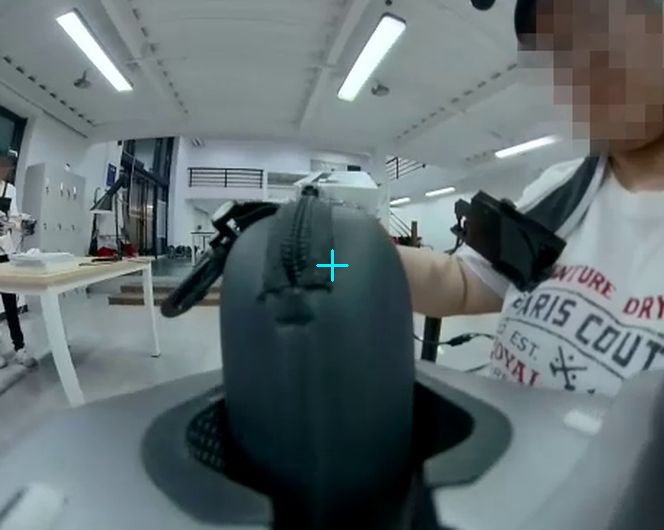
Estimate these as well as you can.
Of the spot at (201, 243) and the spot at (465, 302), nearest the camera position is the spot at (465, 302).
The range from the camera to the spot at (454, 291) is 308 mm.
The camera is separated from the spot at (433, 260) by 318 mm.
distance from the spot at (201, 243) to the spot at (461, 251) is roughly 5406 mm
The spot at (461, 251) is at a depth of 335 mm.
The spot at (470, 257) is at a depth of 317 mm.
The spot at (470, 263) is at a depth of 315 mm.
